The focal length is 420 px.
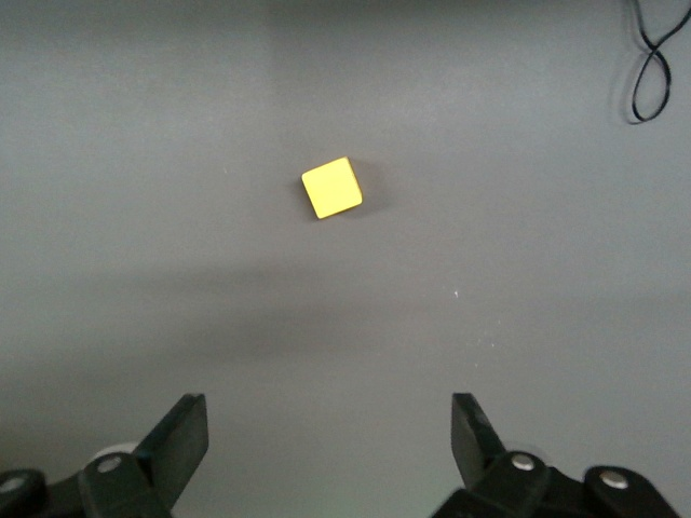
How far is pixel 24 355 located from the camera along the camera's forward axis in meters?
0.540

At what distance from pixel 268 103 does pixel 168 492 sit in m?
0.413

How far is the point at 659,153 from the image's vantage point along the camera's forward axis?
1.515 feet

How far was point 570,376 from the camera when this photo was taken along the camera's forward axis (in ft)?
1.751

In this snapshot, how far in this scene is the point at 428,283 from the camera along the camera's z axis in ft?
1.658

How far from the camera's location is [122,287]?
20.23 inches

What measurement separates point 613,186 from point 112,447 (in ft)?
2.375

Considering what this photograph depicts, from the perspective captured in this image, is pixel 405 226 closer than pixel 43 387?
Yes

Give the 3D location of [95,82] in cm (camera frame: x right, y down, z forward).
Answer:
(-27.7, -19.5, 45.4)

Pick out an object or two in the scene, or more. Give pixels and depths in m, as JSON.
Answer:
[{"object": "block", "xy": [332, 187], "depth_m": 0.429}]

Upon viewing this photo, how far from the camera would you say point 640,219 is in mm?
481

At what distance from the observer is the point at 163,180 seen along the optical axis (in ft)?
1.572

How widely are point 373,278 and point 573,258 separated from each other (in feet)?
0.788

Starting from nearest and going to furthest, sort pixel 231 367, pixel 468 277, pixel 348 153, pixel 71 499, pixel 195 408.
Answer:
pixel 71 499
pixel 195 408
pixel 348 153
pixel 468 277
pixel 231 367

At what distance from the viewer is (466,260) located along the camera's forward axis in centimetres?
49.7

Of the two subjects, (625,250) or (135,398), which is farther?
(135,398)

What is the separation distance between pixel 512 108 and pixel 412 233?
17.3cm

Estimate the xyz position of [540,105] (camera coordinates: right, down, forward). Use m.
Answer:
(0.209, -0.169, 0.451)
